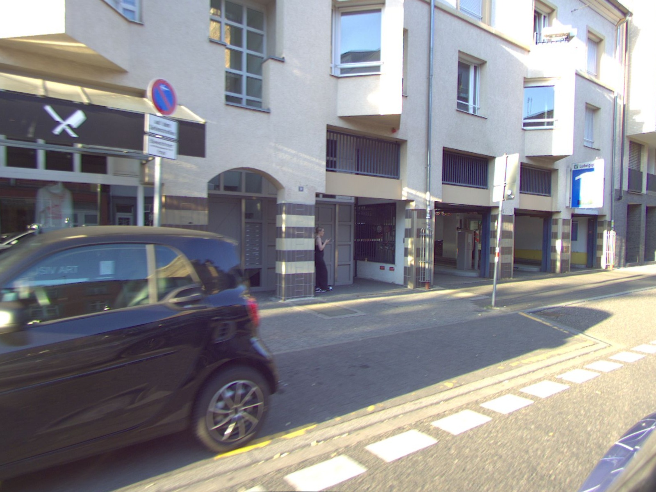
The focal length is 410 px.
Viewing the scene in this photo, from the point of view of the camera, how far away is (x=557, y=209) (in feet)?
52.2

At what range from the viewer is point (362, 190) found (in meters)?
10.1

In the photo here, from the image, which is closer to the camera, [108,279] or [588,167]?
[108,279]

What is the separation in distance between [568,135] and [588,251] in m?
7.36

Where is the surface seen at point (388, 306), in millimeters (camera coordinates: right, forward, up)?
(1228, 8418, -1180)

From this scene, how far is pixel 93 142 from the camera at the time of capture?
17.2ft

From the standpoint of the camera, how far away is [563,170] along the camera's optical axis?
15.6 metres

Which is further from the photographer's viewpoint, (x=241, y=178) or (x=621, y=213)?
(x=621, y=213)

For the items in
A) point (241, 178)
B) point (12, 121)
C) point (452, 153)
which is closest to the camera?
point (12, 121)

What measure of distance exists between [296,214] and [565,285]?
27.8 feet

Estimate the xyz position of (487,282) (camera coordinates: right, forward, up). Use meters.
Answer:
(4.85, 12.81, -1.07)

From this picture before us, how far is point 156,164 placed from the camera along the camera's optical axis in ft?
22.8

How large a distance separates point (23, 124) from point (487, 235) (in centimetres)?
1457

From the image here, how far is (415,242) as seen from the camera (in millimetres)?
10947

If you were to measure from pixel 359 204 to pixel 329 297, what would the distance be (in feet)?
15.5

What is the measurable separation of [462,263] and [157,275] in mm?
14009

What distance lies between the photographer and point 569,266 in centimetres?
1613

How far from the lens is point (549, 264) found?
16184 mm

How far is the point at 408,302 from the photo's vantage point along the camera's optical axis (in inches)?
349

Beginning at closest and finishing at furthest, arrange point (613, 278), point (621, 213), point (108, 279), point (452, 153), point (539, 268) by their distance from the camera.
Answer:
point (108, 279) < point (452, 153) < point (613, 278) < point (539, 268) < point (621, 213)

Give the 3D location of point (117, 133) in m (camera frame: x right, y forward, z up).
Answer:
(-2.90, 5.41, 1.49)

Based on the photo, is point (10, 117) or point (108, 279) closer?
point (108, 279)

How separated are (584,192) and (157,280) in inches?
658
